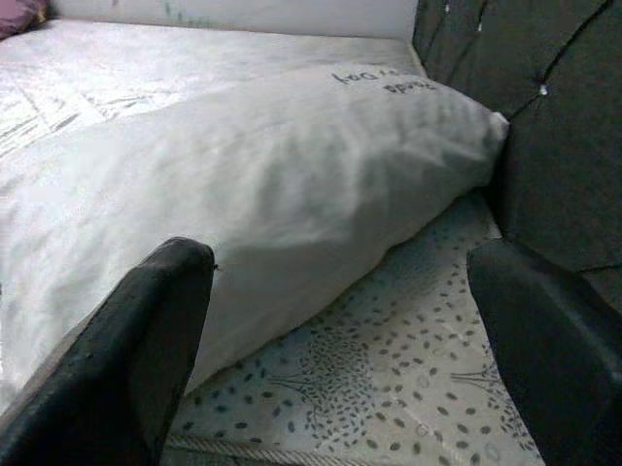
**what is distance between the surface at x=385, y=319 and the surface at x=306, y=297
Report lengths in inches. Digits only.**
4.2

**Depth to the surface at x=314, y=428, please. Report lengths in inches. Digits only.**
12.2

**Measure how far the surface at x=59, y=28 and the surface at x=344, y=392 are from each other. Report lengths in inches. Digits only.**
60.1

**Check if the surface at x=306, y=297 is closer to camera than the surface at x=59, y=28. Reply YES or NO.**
YES

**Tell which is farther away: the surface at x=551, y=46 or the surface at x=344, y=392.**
surface at x=551, y=46

